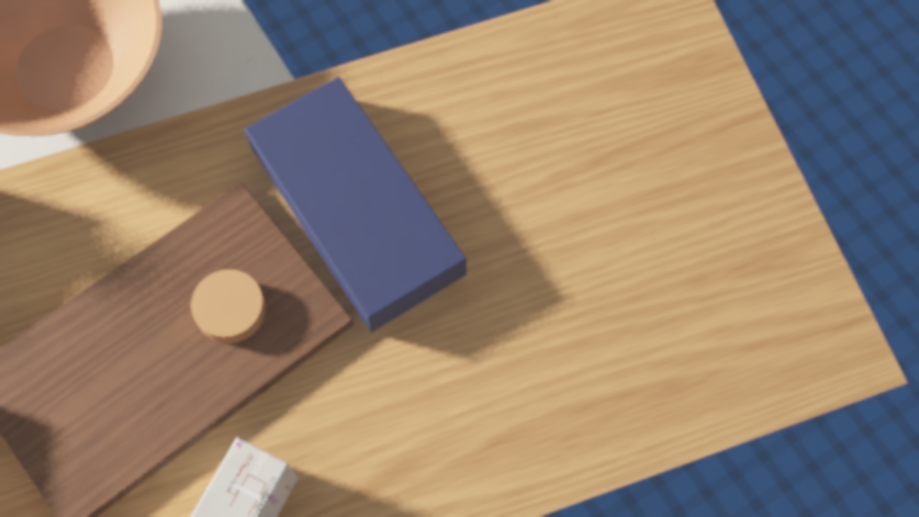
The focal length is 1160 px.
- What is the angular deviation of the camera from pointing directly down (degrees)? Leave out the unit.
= 21
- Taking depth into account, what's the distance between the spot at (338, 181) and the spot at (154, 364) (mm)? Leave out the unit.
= 149
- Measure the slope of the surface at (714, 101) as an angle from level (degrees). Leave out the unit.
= 0
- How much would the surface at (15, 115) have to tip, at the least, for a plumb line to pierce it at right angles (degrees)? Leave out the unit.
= 46
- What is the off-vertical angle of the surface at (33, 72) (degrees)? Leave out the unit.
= 90
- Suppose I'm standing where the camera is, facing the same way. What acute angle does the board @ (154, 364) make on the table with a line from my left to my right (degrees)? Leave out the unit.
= 39
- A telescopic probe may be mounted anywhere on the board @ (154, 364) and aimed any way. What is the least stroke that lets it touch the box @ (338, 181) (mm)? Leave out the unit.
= 6
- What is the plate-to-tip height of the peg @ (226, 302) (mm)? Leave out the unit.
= 13
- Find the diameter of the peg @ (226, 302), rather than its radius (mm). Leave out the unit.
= 40
